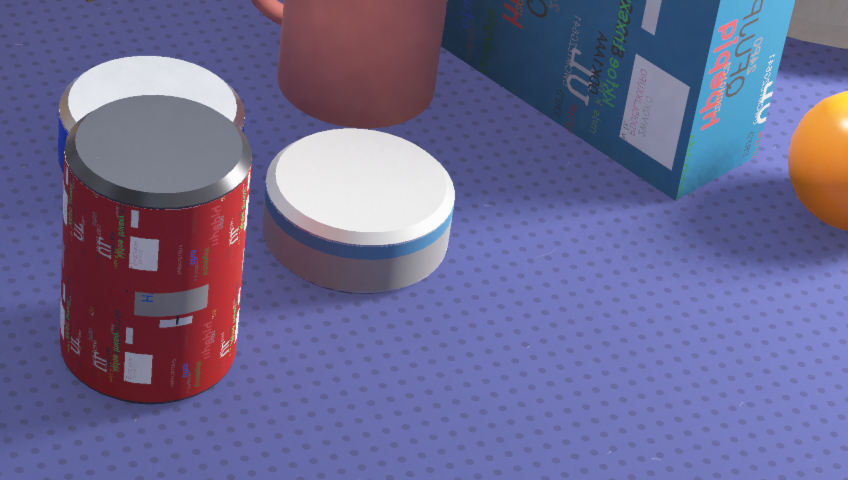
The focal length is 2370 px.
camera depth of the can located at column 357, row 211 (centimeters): 104.3
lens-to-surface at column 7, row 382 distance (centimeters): 98.2
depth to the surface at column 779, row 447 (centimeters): 100.5
